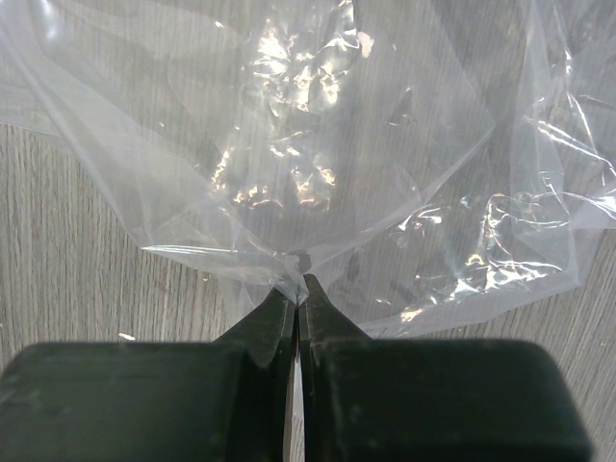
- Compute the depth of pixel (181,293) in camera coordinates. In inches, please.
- That's 7.6 in.
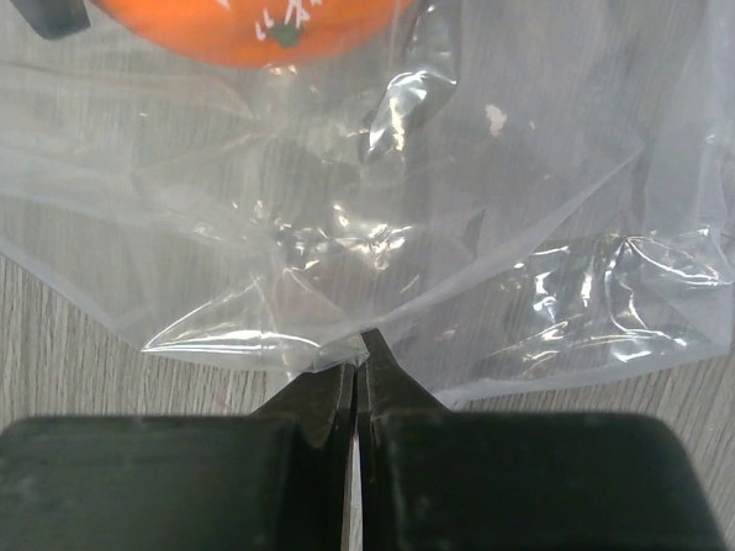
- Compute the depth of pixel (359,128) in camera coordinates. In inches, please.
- That's 6.7 in.
